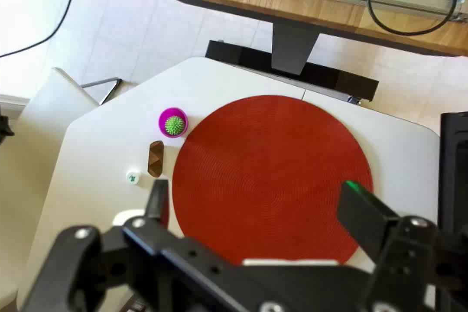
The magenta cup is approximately 2.3 inches in width.
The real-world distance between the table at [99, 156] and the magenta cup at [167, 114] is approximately 7.5 inches.
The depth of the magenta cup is 24.1 inches.
